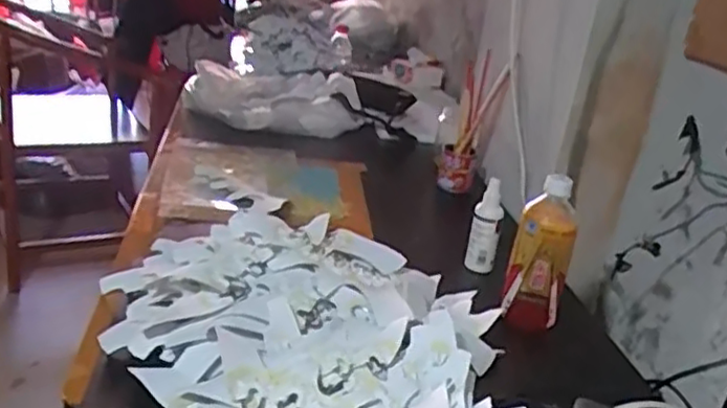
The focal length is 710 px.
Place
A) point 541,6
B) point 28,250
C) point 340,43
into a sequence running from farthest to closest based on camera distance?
point 28,250, point 340,43, point 541,6

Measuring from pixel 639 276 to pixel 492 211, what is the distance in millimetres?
251

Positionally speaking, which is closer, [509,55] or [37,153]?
[509,55]

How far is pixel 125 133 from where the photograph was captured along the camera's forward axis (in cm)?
258.2

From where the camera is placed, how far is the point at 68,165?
7.850 ft

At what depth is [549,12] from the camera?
1.13 meters

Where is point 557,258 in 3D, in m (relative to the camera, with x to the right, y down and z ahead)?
(0.221, 0.063, 0.804)

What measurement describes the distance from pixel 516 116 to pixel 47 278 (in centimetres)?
155.4

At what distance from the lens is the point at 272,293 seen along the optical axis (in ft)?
2.36

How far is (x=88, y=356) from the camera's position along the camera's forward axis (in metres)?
0.67

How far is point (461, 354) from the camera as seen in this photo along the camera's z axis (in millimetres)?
648

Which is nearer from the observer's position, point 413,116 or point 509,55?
point 509,55

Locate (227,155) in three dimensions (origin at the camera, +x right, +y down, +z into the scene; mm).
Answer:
(-251, -90, 1306)

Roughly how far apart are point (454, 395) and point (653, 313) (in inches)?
19.99

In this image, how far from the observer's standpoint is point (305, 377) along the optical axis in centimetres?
62.1

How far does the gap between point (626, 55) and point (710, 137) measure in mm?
183

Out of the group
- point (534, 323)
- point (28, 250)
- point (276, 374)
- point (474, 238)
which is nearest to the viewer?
point (276, 374)

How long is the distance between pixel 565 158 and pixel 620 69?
0.483 ft

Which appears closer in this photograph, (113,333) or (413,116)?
(113,333)

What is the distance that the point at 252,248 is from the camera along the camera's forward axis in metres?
0.77

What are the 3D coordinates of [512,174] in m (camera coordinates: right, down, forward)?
(0.244, -0.049, 1.155)

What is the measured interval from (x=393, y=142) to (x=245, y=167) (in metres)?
0.34

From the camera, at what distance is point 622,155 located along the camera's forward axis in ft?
3.46
